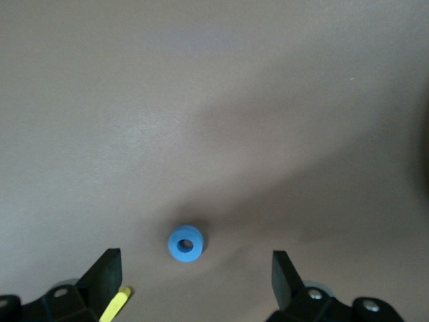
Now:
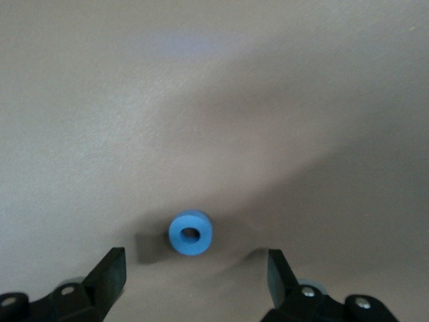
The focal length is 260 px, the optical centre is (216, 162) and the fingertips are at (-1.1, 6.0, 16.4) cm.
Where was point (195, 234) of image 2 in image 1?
[190, 244]
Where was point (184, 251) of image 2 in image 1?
[180, 258]
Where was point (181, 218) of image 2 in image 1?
[178, 232]
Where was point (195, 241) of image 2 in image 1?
[189, 250]
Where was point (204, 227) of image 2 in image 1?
[196, 239]
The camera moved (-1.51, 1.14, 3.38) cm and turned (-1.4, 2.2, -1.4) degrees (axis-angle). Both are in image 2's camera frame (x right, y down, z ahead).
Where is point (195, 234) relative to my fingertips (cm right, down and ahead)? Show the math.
Same point in image 1: (190, 244)
Lens distortion: small
Without the rotation = (190, 244) rotated by (1.4, -2.2, 1.4) degrees = (178, 237)
Disparity in x = 178 - 195 = -17 px
Pixels from centre = 178 - 216 = -38 px
Depth = (focal length * move right - pixels from centre * move ahead) / disparity = (260 * (-1.51) - (-38) * 3.38) / (-17) = (-392.6 - (-128.44)) / (-17) = -264.16 / (-17) = 15.5 cm
Right of the camera = (x - centre x) * depth / focal length = (195 - 216) * 15.5 / 260 = -1.3 cm
Down from the camera = (y - centre y) * depth / focal length = (234 - 162) * 15.5 / 260 = 4.3 cm
From the fingertips = (right, down, depth) - fingertips = (-1.3, 4.3, 15.5) - (-1.1, 6.0, 16.4) = (-0.2, -1.7, -0.9) cm
Between the fingers? maybe
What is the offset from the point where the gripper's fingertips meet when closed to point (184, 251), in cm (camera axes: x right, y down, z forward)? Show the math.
Same point in image 1: (180, 258)
Lens distortion: small
Without the rotation = (180, 258) rotated by (1.4, -2.2, 1.4) degrees = (168, 250)
Disparity in x = 168 - 184 = -16 px
Pixels from centre = 168 - 216 = -48 px
Depth = (focal length * move right - pixels from centre * move ahead) / disparity = (260 * (-1.51) - (-48) * 3.38) / (-16) = (-392.6 - (-162.24)) / (-16) = -230.36 / (-16) = 14.4 cm
Right of the camera = (x - centre x) * depth / focal length = (184 - 216) * 14.4 / 260 = -1.8 cm
Down from the camera = (y - centre y) * depth / focal length = (251 - 162) * 14.4 / 260 = 4.9 cm
From the fingertips = (right, down, depth) - fingertips = (-1.8, 4.9, 14.4) - (-1.1, 6.0, 16.4) = (-0.7, -1.1, -2.0) cm
Between the fingers? maybe
